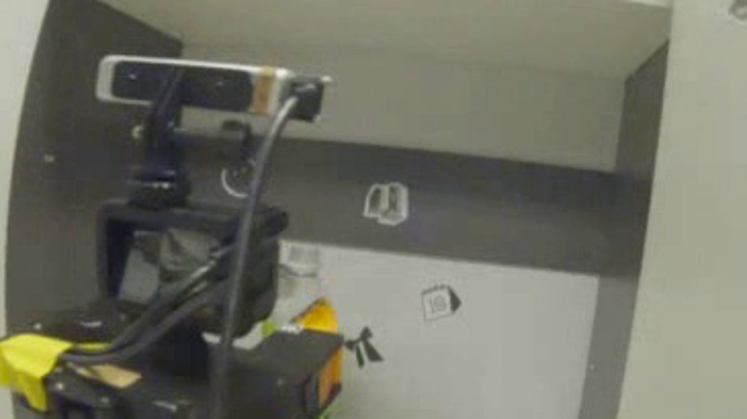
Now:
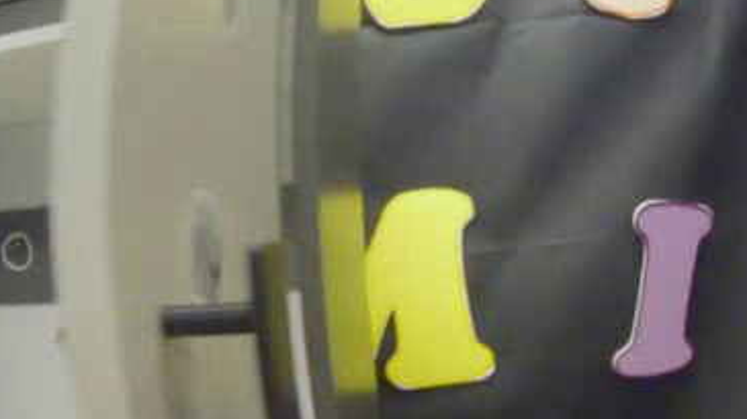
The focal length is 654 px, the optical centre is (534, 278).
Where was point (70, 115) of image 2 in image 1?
out of view
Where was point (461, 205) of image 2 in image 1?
hidden
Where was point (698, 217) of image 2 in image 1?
out of view
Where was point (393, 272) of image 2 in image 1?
hidden
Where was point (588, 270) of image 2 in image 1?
out of view
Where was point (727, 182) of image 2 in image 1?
out of view
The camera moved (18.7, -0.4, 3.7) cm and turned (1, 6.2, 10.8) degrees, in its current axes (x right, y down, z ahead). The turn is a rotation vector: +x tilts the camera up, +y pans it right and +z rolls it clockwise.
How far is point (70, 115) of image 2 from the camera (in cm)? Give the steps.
Match in image 1: out of view, so can't triangulate
Estimated depth ≈ 12.0 cm
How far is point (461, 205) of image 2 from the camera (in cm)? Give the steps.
Match in image 1: hidden, so can't triangulate
Estimated depth ≈ 93.2 cm
